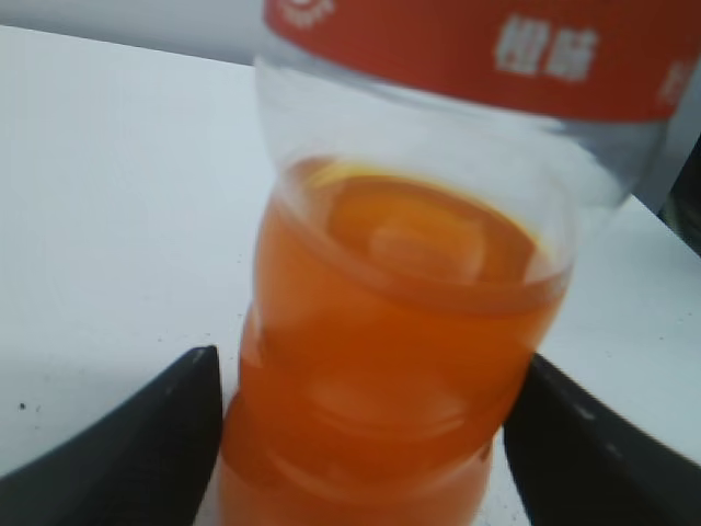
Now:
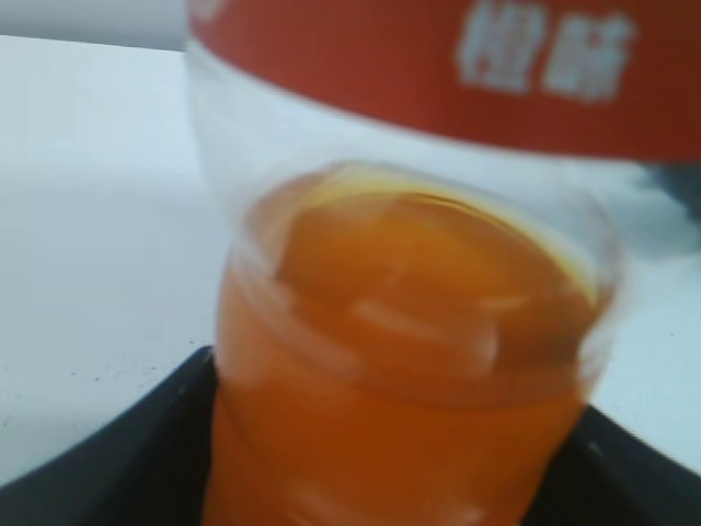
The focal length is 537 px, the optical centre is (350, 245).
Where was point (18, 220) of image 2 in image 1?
[87, 203]
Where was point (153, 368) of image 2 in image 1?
[218, 336]
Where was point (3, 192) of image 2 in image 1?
[71, 178]
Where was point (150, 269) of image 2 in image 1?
[209, 253]
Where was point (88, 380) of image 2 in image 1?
[162, 342]
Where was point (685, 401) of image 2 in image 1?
[678, 397]
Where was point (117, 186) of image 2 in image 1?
[174, 180]
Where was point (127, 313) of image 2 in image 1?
[191, 289]
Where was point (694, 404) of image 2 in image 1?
[687, 401]
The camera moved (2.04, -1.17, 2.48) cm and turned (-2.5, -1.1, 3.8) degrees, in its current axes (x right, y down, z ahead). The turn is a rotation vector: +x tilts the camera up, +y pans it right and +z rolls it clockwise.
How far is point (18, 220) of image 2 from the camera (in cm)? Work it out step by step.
Match in image 1: (87, 203)
Lens distortion: small
Corrected for the turn = (87, 203) rotated by (2.5, 1.1, -3.8) degrees = (96, 197)
Shift in x = 96 - 18 = 78 px
Pixels from centre = 96 - 350 = -254 px
Depth = (focal length * move right - pixels from centre * move ahead) / shift = (537 * 2.04 - (-254) * 2.48) / 78 = (1095.48 - (-629.92)) / 78 = 1725.4 / 78 = 22.1 cm
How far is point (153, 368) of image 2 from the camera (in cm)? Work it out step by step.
Match in image 1: (218, 336)
Lens distortion: small
Corrected for the turn = (218, 336) rotated by (2.5, 1.1, -3.8) degrees = (235, 320)
Shift in x = 235 - 153 = 82 px
Pixels from centre = 235 - 350 = -115 px
Depth = (focal length * move right - pixels from centre * move ahead) / shift = (537 * 2.04 - (-115) * 2.48) / 82 = (1095.48 - (-285.2)) / 82 = 1380.68 / 82 = 16.8 cm
